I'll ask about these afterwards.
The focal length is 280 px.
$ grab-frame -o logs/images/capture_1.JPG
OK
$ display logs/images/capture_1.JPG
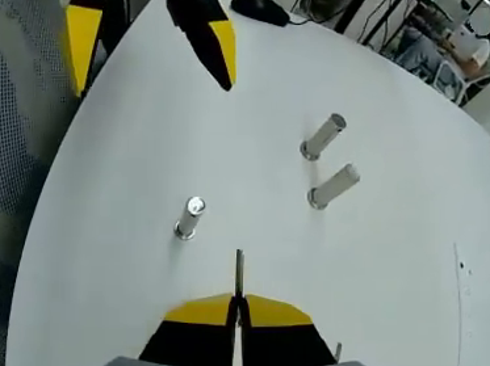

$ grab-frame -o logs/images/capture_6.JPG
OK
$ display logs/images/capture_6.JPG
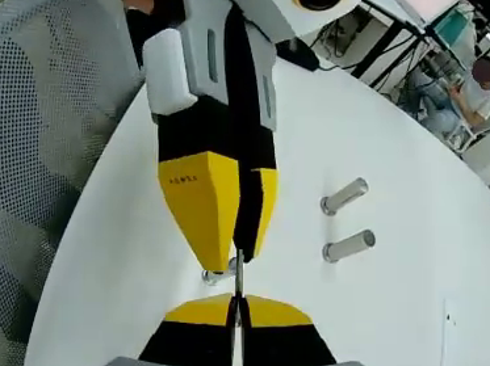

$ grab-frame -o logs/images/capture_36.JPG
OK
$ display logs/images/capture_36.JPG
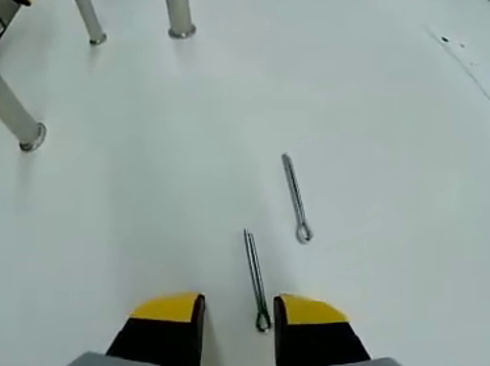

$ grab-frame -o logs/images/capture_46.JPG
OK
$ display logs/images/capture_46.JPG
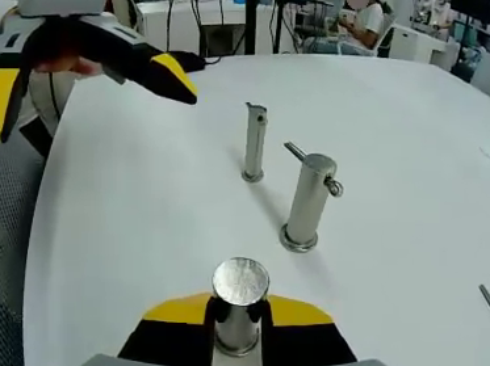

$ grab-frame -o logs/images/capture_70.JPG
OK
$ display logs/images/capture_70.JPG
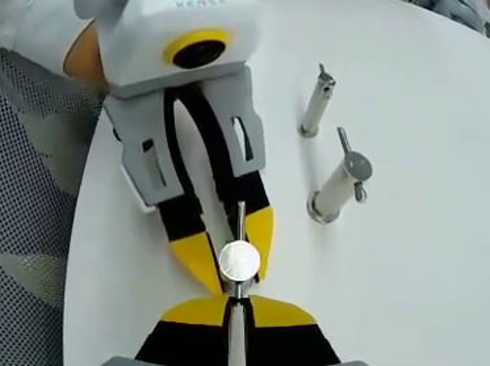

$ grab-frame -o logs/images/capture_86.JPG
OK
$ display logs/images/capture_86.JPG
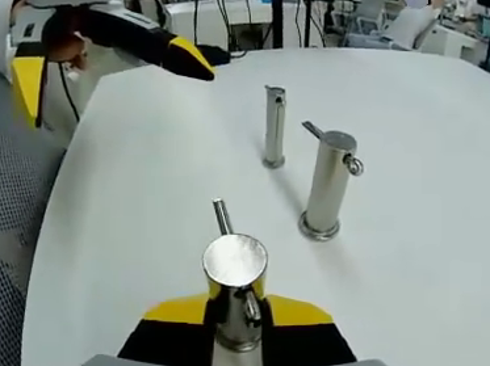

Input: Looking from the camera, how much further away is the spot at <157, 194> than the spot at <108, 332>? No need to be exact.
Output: 8 cm
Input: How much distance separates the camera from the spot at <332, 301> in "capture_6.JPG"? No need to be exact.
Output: 29 cm
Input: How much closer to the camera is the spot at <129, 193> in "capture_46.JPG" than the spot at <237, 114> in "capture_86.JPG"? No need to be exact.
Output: 9 cm
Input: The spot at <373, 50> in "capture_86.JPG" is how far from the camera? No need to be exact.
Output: 61 cm
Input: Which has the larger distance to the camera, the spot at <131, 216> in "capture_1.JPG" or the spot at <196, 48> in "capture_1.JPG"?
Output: the spot at <131, 216> in "capture_1.JPG"
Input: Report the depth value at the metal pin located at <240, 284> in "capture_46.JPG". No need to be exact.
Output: 10 cm
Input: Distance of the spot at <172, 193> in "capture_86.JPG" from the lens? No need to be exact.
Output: 20 cm
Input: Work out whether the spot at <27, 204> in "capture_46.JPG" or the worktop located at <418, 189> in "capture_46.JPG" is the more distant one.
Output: the worktop located at <418, 189> in "capture_46.JPG"
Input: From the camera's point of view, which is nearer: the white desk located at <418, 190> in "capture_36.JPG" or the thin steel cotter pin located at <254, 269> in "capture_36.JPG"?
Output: the thin steel cotter pin
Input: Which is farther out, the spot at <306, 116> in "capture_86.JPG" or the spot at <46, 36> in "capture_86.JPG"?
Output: the spot at <306, 116> in "capture_86.JPG"
